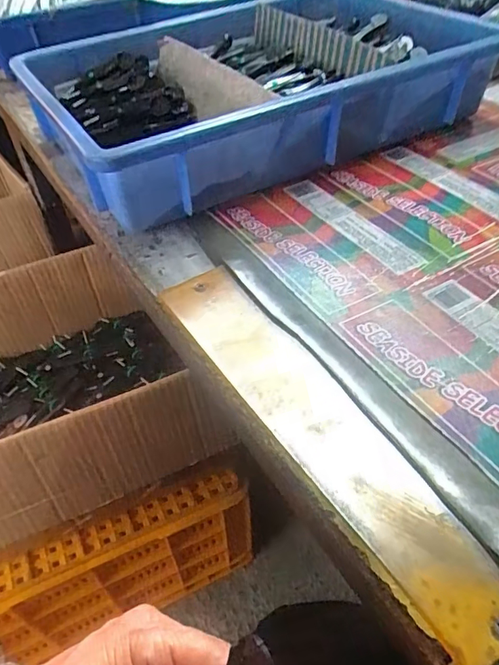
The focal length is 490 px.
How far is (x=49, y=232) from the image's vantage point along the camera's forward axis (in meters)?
0.88

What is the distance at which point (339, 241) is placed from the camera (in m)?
0.40

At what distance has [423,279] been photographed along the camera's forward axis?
36.6 cm

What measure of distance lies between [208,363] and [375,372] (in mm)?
105

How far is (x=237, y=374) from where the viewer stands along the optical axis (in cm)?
30.3

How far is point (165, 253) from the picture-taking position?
0.41 metres

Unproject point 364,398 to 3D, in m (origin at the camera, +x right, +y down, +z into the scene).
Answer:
(0.067, 0.039, 0.286)

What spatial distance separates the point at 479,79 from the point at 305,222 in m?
0.26

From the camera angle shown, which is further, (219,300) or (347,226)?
(347,226)

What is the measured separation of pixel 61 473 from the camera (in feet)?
1.54

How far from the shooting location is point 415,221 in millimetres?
416

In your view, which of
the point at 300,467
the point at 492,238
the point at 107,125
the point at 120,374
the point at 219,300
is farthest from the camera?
the point at 120,374

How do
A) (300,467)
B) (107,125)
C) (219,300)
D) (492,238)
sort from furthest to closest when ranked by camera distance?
(107,125), (492,238), (219,300), (300,467)

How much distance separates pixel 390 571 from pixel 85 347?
1.712ft

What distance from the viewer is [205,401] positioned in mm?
501

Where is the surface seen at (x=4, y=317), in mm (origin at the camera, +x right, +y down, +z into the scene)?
(-347, -20, 677)

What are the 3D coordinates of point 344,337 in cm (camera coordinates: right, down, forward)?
(6.2, 0.4, 32.5)

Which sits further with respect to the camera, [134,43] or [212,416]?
[134,43]

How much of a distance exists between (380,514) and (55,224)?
2.656 feet

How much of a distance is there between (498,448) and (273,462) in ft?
0.39

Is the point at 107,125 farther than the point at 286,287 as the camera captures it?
Yes

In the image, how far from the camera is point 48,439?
17.73 inches

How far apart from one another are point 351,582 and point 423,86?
17.20 inches
